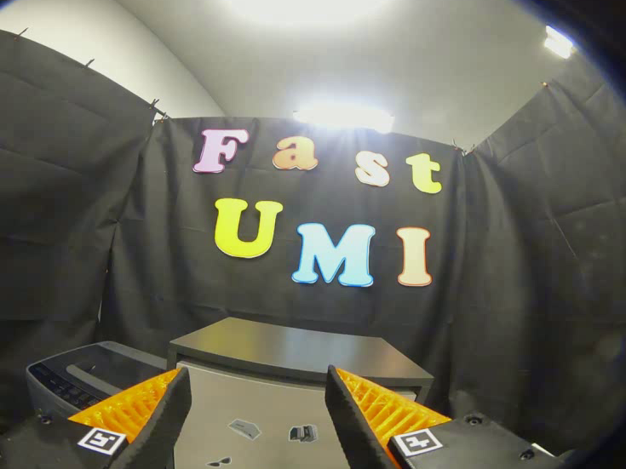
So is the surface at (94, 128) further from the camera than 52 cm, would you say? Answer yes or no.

yes

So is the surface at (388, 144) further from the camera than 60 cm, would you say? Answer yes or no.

yes

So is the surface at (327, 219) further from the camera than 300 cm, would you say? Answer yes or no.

no

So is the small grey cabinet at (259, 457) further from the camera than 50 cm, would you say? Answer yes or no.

no

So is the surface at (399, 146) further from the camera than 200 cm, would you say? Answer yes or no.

no

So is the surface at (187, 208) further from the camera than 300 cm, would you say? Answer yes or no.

no

